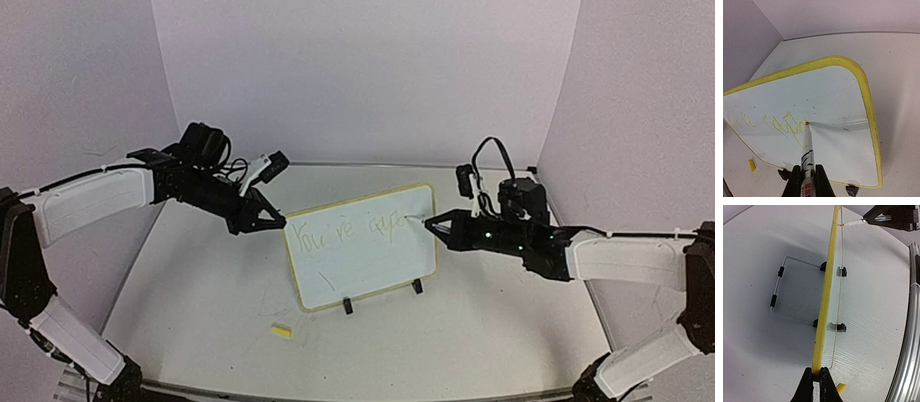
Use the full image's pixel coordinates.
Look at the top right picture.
Relative to the camera, the spot at pixel column 764, row 38 is deeper than the marker seen at column 806, row 143 by 61.2 centimetres.
Along the camera's viewing axis, the spot at pixel column 886, row 74 is 32.9 centimetres out.
The distance between the camera and the spot at pixel column 865, row 158 comes out to 14.2 centimetres.
The distance between the lens and the spot at pixel column 858, row 185 is 19.7 centimetres.
The direct distance between the spot at pixel column 865, row 158 and the marker seen at column 806, row 143 works out to 7.4 centimetres.
Of the spot at pixel column 795, row 60 and the spot at pixel column 856, row 190, the more remote from the camera is the spot at pixel column 795, row 60.
Judging by eye, the spot at pixel column 761, row 130 is 19.8 centimetres from the camera.
In the real scene, the spot at pixel column 886, row 74 and the spot at pixel column 764, row 38 are separated by 69.3 centimetres, point to point.
